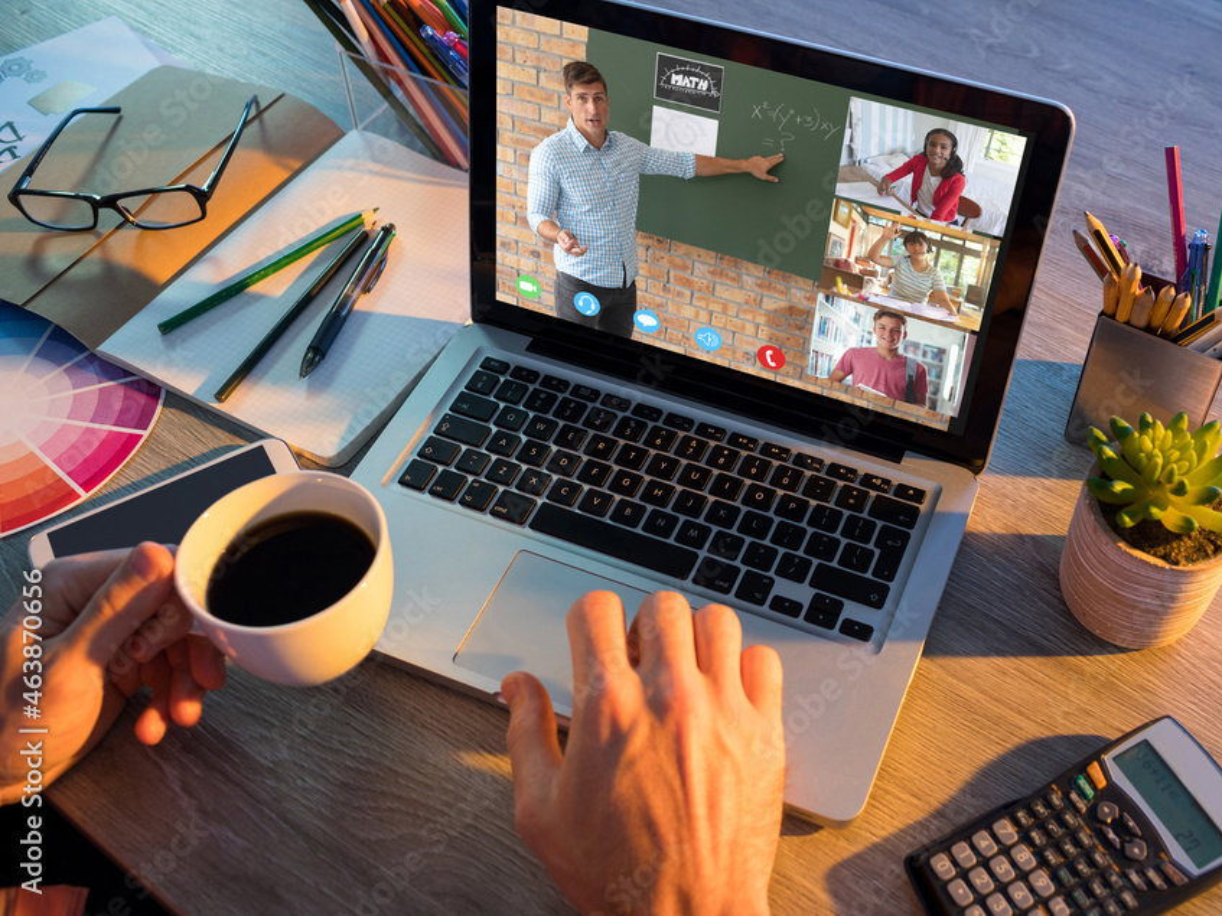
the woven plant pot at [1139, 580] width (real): 9 centimeters
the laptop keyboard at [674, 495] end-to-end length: 24 centimeters
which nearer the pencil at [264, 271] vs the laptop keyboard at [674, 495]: The laptop keyboard
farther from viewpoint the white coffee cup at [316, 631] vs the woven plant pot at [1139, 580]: The woven plant pot
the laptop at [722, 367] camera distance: 72 centimeters
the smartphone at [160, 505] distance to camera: 69 centimeters
